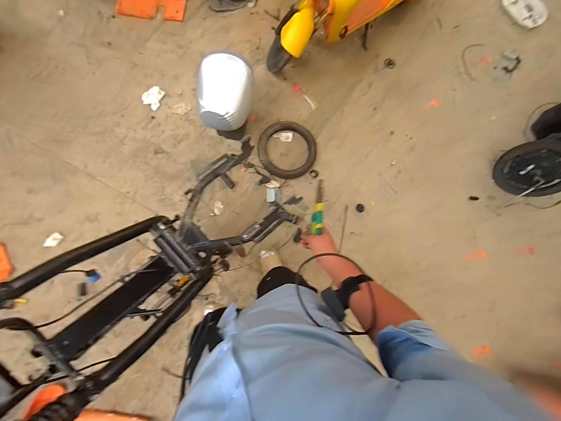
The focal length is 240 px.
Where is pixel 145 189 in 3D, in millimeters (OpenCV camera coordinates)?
(-812, -126, 1427)

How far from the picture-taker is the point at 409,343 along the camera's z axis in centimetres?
32.9

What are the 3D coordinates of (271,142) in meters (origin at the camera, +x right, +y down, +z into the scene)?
(-0.060, -0.445, 1.546)

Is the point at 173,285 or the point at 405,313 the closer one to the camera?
the point at 405,313

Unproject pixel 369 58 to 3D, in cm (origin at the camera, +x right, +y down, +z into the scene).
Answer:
(63.0, -107.4, 166.7)

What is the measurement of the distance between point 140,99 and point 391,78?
168.7 centimetres

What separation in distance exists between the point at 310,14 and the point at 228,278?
1.478 meters

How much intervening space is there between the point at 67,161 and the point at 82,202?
0.276 meters

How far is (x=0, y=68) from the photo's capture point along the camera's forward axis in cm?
142.7

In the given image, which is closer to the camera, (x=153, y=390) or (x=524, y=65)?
(x=153, y=390)

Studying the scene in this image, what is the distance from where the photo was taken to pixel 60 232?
4.275 feet

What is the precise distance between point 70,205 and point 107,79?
2.695 ft

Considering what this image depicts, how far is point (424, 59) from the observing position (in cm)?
169.5

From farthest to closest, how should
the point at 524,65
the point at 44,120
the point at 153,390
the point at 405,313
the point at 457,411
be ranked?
the point at 524,65 → the point at 44,120 → the point at 153,390 → the point at 405,313 → the point at 457,411

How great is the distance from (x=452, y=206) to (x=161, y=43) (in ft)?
7.024

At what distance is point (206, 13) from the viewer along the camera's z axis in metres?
1.574

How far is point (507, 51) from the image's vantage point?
1.687 m

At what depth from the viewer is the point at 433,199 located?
154.0 cm

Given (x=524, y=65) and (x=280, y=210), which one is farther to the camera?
(x=524, y=65)

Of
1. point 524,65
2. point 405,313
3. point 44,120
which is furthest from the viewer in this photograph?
point 524,65

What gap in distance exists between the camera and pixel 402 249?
151.8 centimetres

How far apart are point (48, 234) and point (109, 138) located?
24.74 inches

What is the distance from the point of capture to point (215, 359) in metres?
0.358
